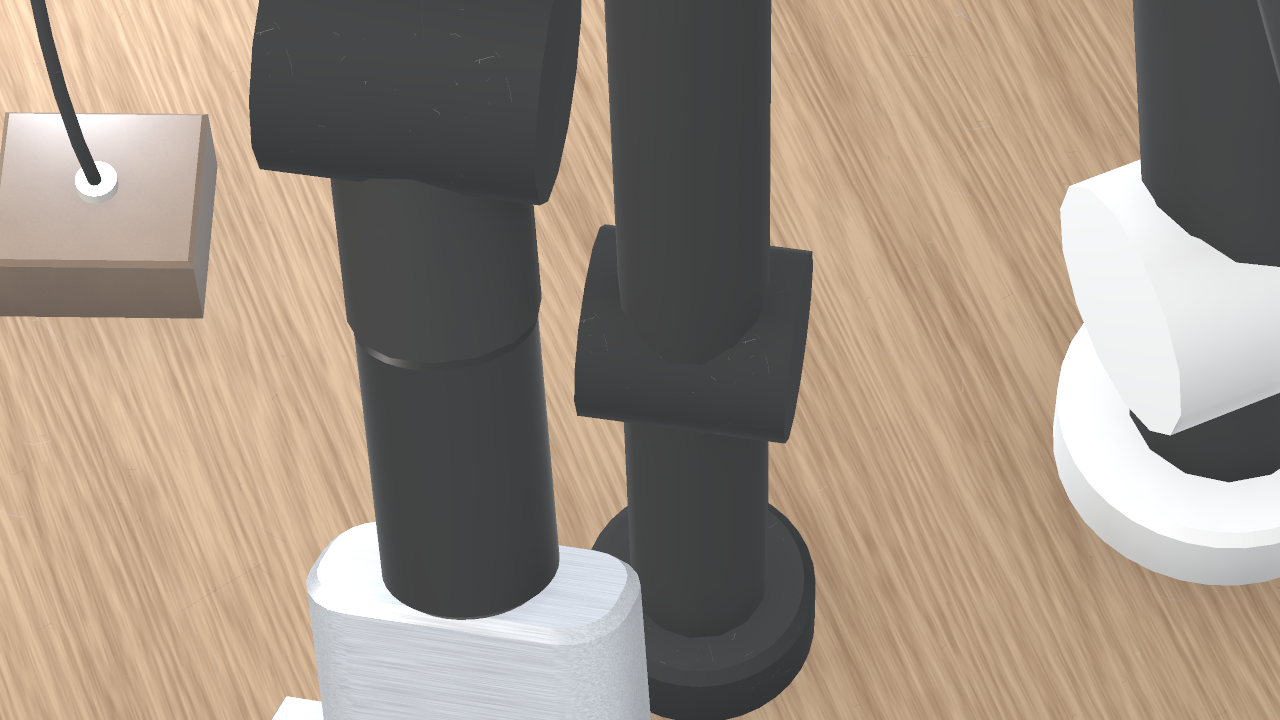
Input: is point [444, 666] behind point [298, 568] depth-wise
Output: No.
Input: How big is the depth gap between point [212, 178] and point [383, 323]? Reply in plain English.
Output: Depth difference is 0.61 meters.
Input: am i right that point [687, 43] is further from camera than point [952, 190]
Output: No.
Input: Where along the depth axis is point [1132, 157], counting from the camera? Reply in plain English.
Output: About 1.66 meters.
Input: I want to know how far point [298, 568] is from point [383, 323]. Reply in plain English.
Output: Roughly 0.54 meters.
